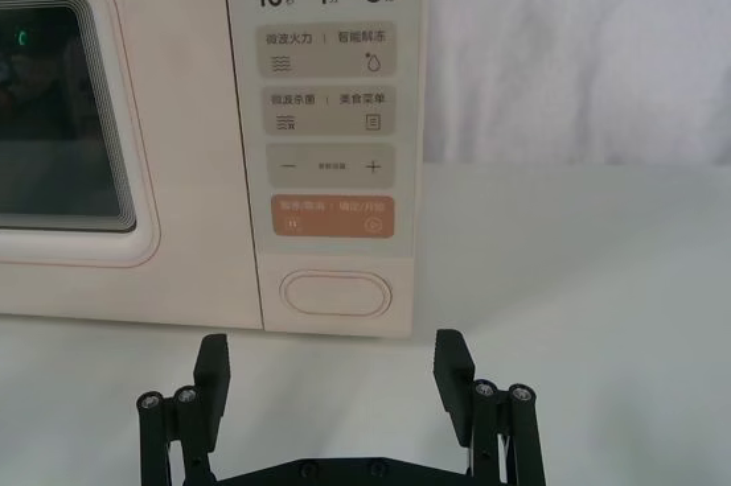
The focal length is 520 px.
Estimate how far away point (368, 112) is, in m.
0.223
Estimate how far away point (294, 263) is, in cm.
26.2
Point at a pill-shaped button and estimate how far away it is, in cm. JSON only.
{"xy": [337, 295], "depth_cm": 26.7}
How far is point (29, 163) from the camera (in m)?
0.270
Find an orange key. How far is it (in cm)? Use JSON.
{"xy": [333, 215], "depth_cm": 24.7}
